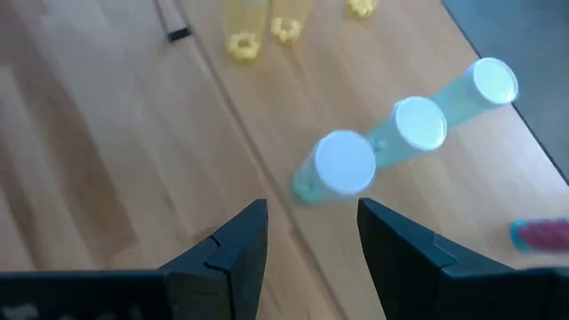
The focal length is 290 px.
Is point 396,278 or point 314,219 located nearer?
point 396,278

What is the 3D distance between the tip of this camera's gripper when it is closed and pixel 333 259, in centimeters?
7.4

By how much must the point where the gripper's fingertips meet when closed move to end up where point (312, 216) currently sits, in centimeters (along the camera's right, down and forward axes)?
(0.3, 1.5, 6.4)

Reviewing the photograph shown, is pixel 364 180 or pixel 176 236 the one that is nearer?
pixel 364 180

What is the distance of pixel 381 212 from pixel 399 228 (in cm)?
1.3

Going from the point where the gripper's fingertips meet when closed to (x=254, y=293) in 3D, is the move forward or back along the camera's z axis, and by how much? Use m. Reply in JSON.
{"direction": "back", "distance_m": 0.027}

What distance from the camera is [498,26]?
1.449 meters

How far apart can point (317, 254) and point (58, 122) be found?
0.994 ft

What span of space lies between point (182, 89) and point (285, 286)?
248 millimetres

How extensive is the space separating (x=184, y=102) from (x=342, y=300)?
0.267 m

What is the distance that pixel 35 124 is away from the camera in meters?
0.292

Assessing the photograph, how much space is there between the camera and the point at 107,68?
321 millimetres

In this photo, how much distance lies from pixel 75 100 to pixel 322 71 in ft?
0.891

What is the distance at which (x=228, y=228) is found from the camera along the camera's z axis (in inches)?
3.06

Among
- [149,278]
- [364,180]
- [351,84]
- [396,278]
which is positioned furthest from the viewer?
[351,84]

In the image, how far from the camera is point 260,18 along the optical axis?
17.0 cm

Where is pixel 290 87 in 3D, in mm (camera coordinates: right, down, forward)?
(0, -49, 193)

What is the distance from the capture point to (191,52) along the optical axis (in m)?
0.347

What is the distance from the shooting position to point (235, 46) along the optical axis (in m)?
0.188

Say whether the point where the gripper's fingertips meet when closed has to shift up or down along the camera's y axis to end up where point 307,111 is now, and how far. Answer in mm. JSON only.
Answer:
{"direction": "up", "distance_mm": 51}

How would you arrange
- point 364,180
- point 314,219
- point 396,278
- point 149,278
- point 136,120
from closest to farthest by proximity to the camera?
point 149,278 → point 396,278 → point 364,180 → point 314,219 → point 136,120

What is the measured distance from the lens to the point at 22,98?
0.295 meters

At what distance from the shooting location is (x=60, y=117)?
11.72 inches

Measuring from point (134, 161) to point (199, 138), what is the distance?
71 millimetres

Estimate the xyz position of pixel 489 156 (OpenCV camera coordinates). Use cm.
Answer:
(15.2, -0.3, 21.8)

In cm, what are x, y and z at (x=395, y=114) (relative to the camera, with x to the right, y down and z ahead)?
(4.8, -2.1, 13.2)

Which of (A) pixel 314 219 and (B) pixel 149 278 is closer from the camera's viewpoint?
(B) pixel 149 278
